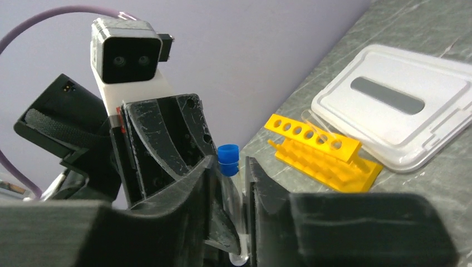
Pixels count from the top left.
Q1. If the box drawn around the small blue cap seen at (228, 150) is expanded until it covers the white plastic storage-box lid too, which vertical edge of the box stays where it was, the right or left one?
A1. left

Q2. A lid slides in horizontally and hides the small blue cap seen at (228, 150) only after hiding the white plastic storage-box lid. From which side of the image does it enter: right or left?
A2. right

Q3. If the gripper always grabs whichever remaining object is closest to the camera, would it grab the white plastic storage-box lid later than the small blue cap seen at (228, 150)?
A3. yes

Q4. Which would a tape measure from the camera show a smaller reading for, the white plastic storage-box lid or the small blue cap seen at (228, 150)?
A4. the small blue cap

